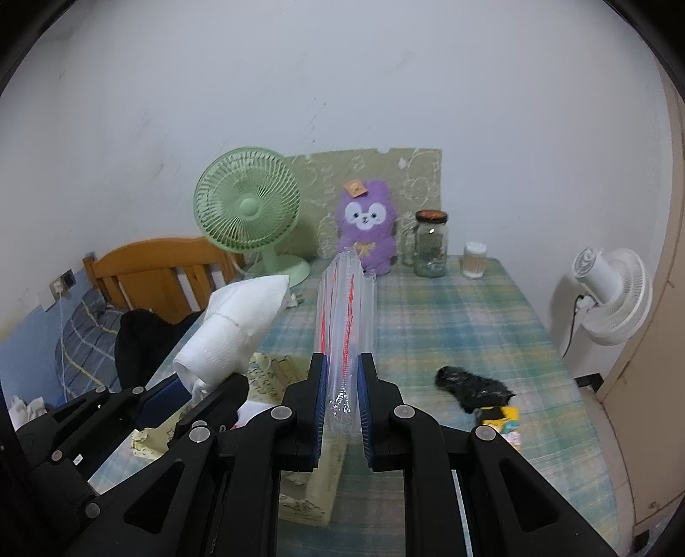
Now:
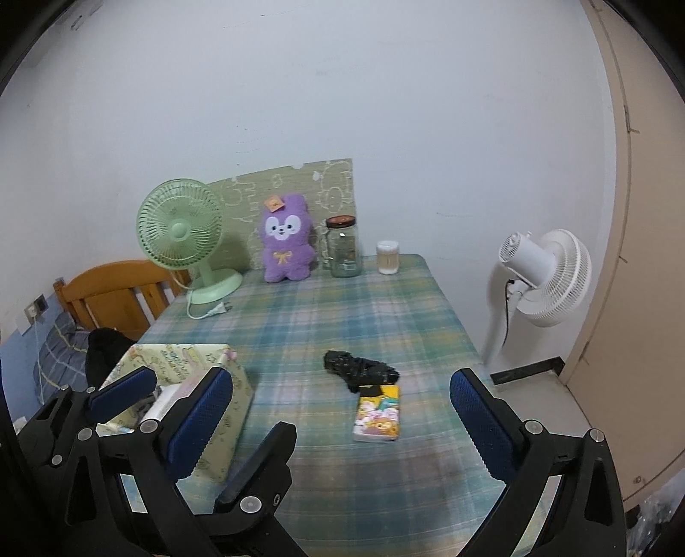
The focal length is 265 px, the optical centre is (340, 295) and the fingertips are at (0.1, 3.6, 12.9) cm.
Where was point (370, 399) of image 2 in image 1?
[493, 423]
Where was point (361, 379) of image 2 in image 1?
[479, 399]
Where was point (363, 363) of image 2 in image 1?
[479, 381]
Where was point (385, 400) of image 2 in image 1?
[508, 423]
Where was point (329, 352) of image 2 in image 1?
[445, 367]
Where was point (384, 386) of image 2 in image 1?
[504, 407]
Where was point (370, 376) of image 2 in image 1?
[489, 396]
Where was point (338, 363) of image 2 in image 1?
[459, 382]
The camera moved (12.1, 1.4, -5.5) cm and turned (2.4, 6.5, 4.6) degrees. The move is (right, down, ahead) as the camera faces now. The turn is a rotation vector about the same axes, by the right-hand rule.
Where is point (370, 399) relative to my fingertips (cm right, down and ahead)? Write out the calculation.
Match in image 1: (493, 423)
Lens distortion: too large to triangulate
Depth by eye ≈ 30.6 cm
Right of the camera ≈ 3.7 cm
Down from the camera ≈ 12.9 cm
Offset = (right, down, depth) - fingertips = (3.7, 12.9, 30.6) - (0.1, 3.6, 12.9) = (3.6, 9.3, 17.7) cm
Between the fingers? no
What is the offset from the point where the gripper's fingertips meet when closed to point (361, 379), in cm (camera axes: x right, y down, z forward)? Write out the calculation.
Match in image 1: (479, 399)
Lens distortion: too large to triangulate
Depth by eye ≈ 34.1 cm
Right of the camera ≈ 2.8 cm
Down from the camera ≈ 11.2 cm
Offset = (right, down, depth) - fingertips = (2.8, 11.2, 34.1) - (0.1, 3.6, 12.9) = (2.7, 7.6, 21.2) cm
Between the fingers? no
